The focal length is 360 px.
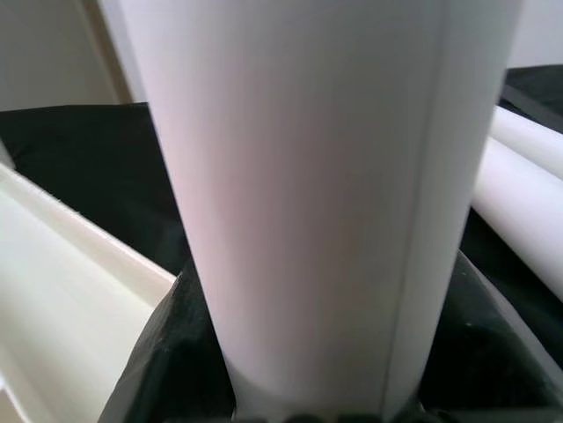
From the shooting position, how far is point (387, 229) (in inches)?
1.98

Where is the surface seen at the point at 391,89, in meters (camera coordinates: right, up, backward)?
(0.013, 0.014, -0.042)

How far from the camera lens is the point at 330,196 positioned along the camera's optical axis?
47 mm

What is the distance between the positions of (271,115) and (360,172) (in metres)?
0.01

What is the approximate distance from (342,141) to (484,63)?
2.0cm

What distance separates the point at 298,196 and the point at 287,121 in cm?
1.0

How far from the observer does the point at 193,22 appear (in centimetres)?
4.0

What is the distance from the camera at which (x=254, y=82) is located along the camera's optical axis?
0.137 ft

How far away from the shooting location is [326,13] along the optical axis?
37 millimetres

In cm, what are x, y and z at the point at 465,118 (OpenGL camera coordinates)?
(2.4, 1.1, -4.6)

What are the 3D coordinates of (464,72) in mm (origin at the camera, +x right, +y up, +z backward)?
(22, 16, -43)

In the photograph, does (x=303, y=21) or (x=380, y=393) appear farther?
(x=380, y=393)

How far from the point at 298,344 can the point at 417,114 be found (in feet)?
0.12

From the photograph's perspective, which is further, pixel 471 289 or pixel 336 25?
pixel 471 289

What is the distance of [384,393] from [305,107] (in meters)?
0.05

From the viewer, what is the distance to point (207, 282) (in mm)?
55

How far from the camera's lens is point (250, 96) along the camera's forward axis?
0.04 metres

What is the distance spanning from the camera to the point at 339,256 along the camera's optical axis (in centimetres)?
5.1

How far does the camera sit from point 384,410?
60 millimetres

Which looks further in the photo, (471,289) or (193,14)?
(471,289)
